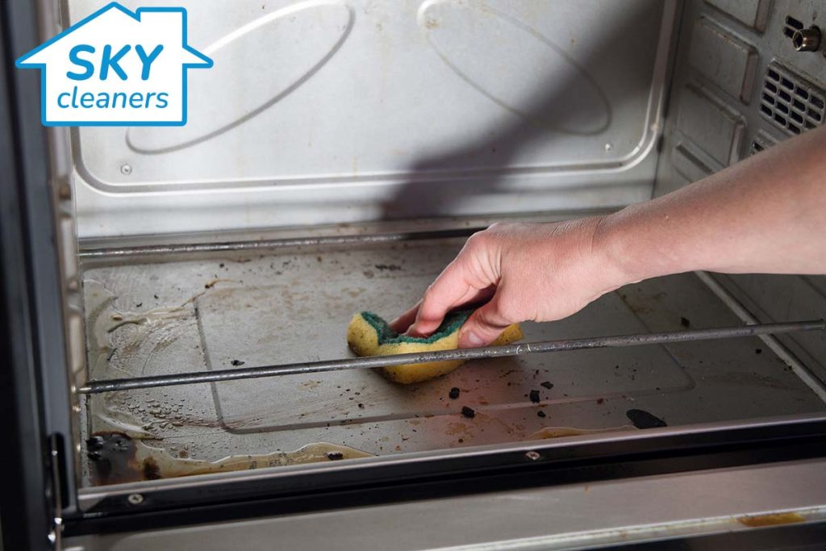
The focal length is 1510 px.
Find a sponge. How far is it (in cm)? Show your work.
Pixel: (394, 343)
Edge pixels: (347, 343), (522, 336)
Size in the image = √((522 − 347)² + (343 − 336)²) = 175 px
Physical size ≈ 10.0 cm
Depth = focal length × physical size / size in the image = 1510 × 10.0 / 175 = 86.3 cm
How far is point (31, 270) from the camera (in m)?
0.629
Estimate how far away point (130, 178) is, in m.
0.959
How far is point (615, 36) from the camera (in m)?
0.993
